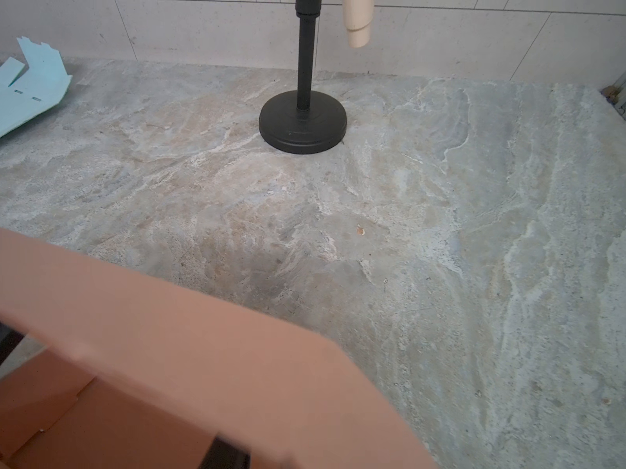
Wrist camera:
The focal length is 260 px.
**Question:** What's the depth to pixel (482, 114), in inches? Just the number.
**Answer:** 16.0

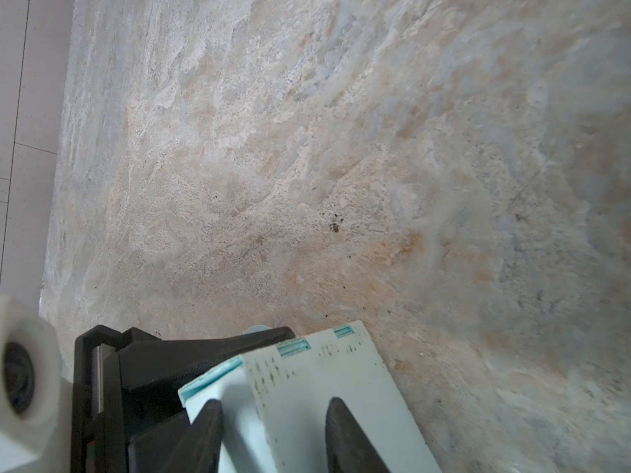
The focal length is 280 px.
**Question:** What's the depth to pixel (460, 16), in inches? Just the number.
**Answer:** 6.6

